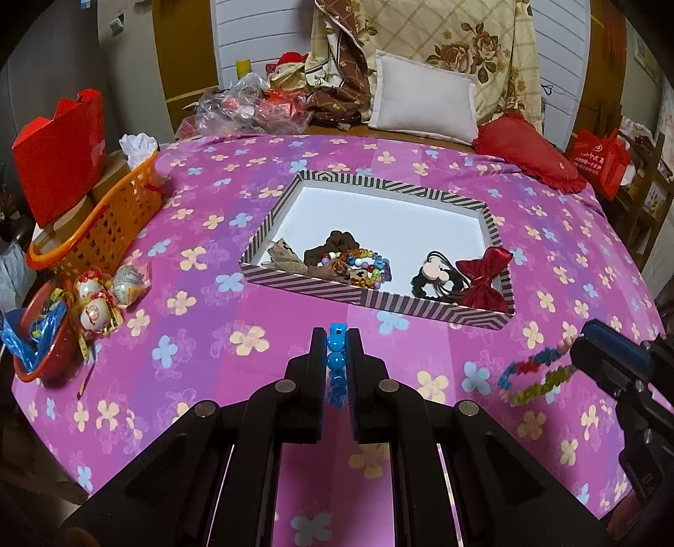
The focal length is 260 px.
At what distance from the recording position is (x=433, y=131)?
0.754 metres

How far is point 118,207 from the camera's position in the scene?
0.322 metres

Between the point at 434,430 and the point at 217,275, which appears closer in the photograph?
the point at 434,430

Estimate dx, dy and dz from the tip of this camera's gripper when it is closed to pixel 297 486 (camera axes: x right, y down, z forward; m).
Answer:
(-0.031, 0.151, 0.040)

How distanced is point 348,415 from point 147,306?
0.966ft

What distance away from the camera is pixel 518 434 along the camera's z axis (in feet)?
0.600

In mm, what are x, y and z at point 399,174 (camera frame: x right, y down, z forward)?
(131, -200, 480)

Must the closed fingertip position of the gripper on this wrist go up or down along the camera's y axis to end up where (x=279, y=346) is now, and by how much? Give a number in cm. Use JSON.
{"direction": "down", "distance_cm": 4.1}

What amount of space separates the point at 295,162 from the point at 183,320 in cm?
38.5

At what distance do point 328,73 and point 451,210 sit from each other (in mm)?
740

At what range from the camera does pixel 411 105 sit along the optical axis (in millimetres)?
734

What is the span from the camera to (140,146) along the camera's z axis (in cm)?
35.5

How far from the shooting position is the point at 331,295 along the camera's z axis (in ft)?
0.957

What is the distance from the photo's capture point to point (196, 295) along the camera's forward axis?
305 mm

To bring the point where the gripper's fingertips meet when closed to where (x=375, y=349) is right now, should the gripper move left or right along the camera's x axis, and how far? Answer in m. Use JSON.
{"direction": "right", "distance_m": 0.044}

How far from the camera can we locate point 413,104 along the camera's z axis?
2.404 feet

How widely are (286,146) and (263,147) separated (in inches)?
2.41

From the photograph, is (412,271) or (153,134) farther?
(153,134)

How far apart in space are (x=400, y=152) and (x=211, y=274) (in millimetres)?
499

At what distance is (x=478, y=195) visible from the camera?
0.467 m

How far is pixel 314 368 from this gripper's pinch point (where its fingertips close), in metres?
0.041

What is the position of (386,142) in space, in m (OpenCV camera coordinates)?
(0.141, -0.355, 0.617)

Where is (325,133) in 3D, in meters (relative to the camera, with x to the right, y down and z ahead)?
(-0.026, -0.463, 0.759)

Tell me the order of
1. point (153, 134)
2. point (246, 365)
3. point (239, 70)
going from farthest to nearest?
point (153, 134), point (239, 70), point (246, 365)

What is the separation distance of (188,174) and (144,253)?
0.833ft

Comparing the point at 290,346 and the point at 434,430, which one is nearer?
the point at 434,430

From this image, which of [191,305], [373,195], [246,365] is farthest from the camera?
[373,195]
